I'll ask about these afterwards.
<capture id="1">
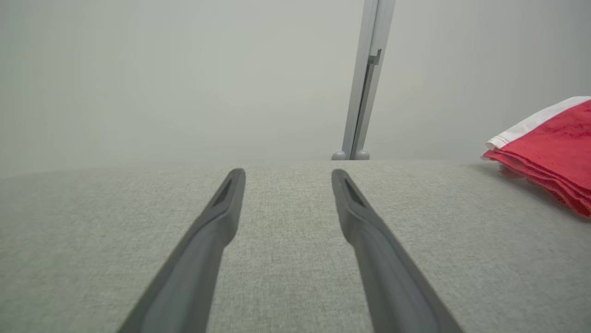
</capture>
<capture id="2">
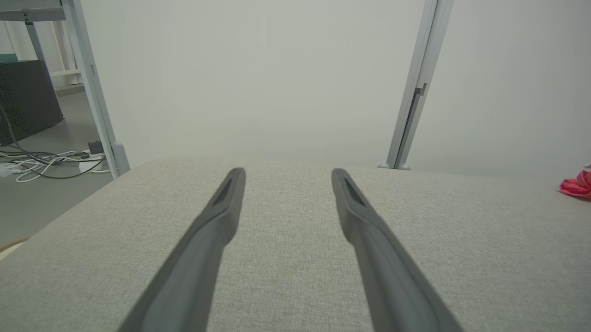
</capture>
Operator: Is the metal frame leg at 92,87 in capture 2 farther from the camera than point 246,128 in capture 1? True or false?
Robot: true
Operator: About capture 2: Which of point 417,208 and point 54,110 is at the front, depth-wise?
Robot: point 417,208
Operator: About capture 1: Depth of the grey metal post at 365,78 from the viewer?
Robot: 55.2 cm
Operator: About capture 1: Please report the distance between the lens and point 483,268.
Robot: 16.1 cm
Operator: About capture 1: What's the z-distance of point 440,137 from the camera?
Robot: 64.9 cm
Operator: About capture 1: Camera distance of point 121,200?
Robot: 22.5 cm
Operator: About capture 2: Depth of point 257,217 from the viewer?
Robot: 29.9 cm
